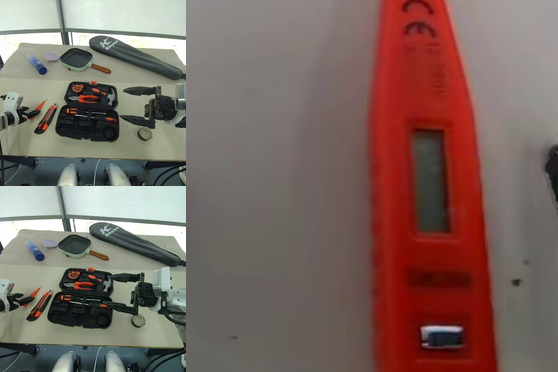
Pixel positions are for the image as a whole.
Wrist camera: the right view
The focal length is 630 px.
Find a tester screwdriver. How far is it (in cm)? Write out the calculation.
Location: (429, 195)
Edges: (371, 165), (478, 156)
Size in pixels = sqrt((478 - 371)**2 + (165 - 156)**2) = 107 px
Physical size ~ 1.7 cm
Distance from the camera = focal length * physical size / size in pixels = 630 * 1.7 / 107 = 10.0 cm
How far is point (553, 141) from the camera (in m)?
0.11
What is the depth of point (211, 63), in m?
0.11
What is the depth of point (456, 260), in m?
0.09
